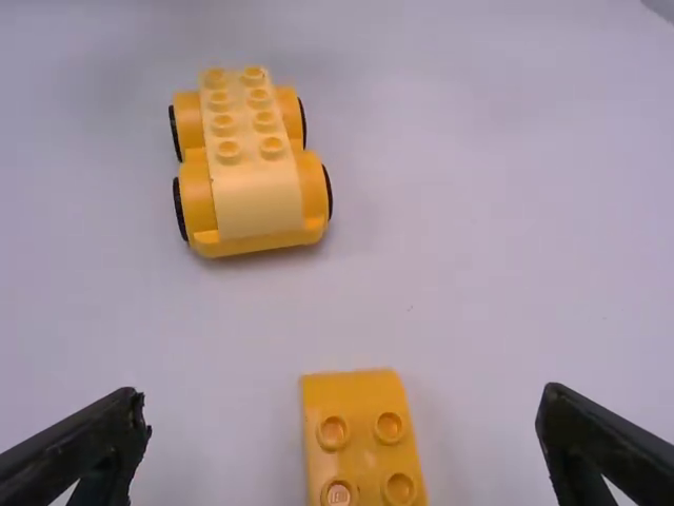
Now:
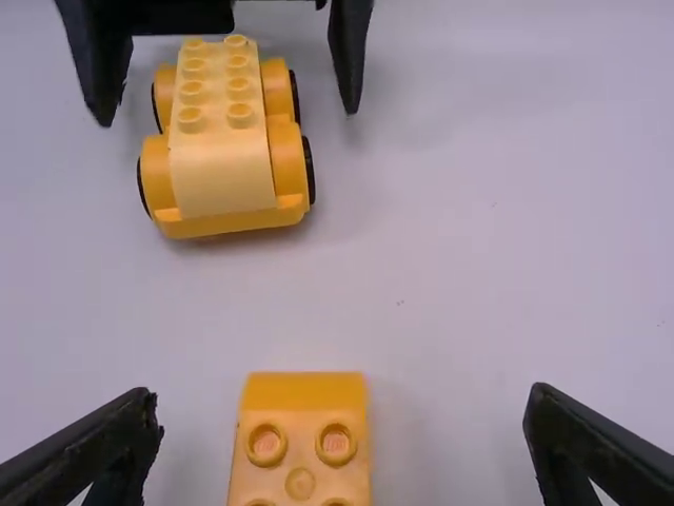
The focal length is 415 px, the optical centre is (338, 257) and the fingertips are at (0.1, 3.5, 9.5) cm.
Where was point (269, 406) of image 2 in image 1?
[329, 401]
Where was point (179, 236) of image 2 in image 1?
[214, 255]
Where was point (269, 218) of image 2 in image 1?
[294, 238]
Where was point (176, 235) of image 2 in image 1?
[211, 254]
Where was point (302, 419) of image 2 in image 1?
[360, 410]
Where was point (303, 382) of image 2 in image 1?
[352, 380]
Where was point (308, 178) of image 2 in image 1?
[328, 202]
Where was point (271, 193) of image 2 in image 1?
[300, 217]
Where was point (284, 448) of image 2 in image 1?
[349, 435]
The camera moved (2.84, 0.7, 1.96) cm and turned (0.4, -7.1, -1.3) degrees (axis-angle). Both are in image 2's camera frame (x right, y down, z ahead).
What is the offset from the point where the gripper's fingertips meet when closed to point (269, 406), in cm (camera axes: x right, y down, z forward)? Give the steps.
Match in image 1: (329, 401)
Lens distortion: small
With the camera's turn undone = (329, 401) rotated by (-0.4, 7.1, 1.3) degrees = (377, 405)
Parallax in x = 377 - 269 = 108 px
Pixels from centre = 377 - 338 = 39 px
Depth = (focal length × move right - pixels from centre × move ahead) / parallax = (415 × 2.84 - 39 × 1.96) / 108 = (1178.6 - 76.44) / 108 = 1102.16 / 108 = 10.2 cm
Right of the camera = (x - centre x) × depth / focal length = (269 - 338) × 10.2 / 415 = -1.7 cm
Down from the camera = (y - centre y) × depth / focal length = (406 - 257) × 10.2 / 415 = 3.7 cm
From the fingertips = (right, down, depth) - fingertips = (-1.7, 3.7, 10.2) - (0.1, 3.5, 9.5) = (-1.8, 0.2, 0.7) cm
Would closing now pinch that exact spot? maybe
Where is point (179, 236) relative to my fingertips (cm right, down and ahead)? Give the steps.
Match in image 1: (214, 255)
Lens distortion: small
With the camera's turn undone = (214, 255) rotated by (-0.4, 7.1, 1.3) degrees = (268, 256)
Parallax in x = 268 - 179 = 89 px
Pixels from centre = 268 - 338 = -70 px
Depth = (focal length × move right - pixels from centre × move ahead) / parallax = (415 × 2.84 - (-70) × 1.96) / 89 = (1178.6 - (-137.2)) / 89 = 1315.8 / 89 = 14.8 cm
Right of the camera = (x - centre x) × depth / focal length = (179 - 338) × 14.8 / 415 = -5.7 cm
Down from the camera = (y - centre y) × depth / focal length = (236 - 257) × 14.8 / 415 = -0.7 cm
From the fingertips = (right, down, depth) - fingertips = (-5.7, -0.7, 14.8) - (0.1, 3.5, 9.5) = (-5.8, -4.2, 5.3) cm
Would closing now pinch that exact spot? no
